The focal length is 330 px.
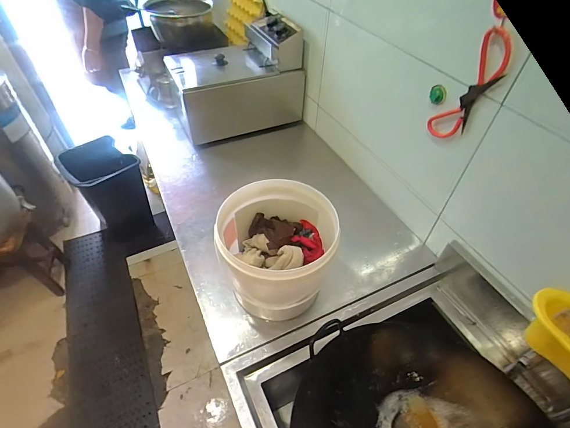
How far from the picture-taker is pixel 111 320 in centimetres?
148.4

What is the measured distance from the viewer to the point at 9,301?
147.0cm

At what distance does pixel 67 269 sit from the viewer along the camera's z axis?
1.598m

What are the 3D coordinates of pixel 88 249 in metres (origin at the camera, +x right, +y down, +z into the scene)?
(-0.994, 0.178, 1.662)

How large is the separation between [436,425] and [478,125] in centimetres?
58.4

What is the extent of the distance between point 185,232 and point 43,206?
1.124 m

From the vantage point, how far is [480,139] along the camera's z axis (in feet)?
1.828

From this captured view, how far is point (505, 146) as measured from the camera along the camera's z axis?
18.77 inches

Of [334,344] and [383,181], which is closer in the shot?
[334,344]

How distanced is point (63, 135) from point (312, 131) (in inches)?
55.38

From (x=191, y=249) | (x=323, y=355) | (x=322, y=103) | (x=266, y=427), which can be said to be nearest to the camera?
(x=266, y=427)

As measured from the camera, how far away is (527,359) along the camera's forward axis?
1.632 feet

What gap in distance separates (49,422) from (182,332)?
0.529 m

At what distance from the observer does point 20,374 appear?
50.42 inches

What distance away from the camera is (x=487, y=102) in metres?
0.516

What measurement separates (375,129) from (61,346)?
1.498 meters

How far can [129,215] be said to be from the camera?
1.694 meters

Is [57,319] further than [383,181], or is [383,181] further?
[57,319]

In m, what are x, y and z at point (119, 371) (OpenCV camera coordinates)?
(-0.676, 0.641, 1.340)

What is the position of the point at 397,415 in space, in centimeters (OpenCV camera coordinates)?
(23.0, 41.1, 67.0)

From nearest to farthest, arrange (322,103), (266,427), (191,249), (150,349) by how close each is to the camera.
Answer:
1. (266,427)
2. (191,249)
3. (322,103)
4. (150,349)

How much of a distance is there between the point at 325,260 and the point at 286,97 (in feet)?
2.334

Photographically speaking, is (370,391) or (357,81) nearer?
(370,391)
